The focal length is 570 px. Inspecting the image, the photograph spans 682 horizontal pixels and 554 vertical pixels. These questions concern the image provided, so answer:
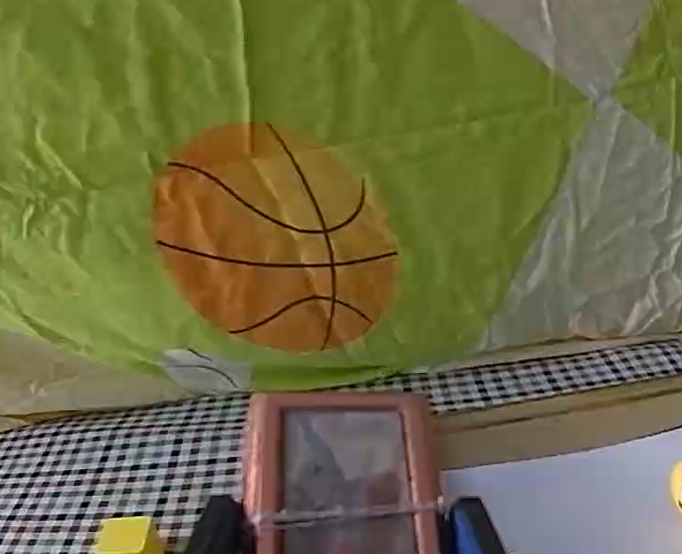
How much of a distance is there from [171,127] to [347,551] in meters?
0.29

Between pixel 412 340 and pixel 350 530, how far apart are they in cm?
30.2

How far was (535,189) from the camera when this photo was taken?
0.38 metres

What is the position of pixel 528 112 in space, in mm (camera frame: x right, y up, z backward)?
(126, 116, -360)

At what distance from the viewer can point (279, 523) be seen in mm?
101

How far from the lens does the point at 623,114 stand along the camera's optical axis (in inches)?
14.58

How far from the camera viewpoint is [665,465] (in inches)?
11.36

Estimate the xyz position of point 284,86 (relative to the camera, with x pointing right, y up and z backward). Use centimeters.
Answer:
(-3.4, 11.8, -33.3)

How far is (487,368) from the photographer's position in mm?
436

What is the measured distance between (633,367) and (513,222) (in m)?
0.16

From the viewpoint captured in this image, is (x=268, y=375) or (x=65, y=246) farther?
(x=268, y=375)

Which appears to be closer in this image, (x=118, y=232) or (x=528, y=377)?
(x=118, y=232)

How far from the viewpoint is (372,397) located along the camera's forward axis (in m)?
0.13

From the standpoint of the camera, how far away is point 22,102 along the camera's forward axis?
30.5cm

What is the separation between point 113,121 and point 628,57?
0.35m

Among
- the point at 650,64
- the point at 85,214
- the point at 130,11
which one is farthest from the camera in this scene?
the point at 650,64

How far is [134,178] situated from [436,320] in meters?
0.23

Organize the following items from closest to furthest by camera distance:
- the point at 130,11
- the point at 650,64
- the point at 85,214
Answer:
the point at 130,11, the point at 85,214, the point at 650,64

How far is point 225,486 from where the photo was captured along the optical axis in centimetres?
33.0

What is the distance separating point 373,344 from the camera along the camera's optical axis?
396 millimetres

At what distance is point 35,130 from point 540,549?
14.94 inches

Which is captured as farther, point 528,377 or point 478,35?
point 528,377

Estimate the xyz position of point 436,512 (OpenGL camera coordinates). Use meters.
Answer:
(0.019, -0.047, -0.105)
